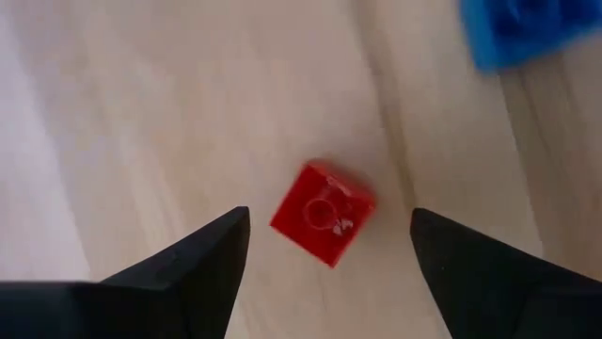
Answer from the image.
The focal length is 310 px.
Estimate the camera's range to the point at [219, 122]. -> 15.2 cm, roughly.
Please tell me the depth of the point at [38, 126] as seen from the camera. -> The camera is 18.2 cm from the point at [38, 126].
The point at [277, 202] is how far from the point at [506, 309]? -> Straight line: 10.3 cm.
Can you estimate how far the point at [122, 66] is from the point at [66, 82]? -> About 4.1 cm.
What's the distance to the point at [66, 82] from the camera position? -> It's about 17.4 cm away.
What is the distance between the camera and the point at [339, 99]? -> Roughly 13.7 cm from the viewpoint.
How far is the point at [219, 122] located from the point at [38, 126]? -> Straight line: 12.2 cm.
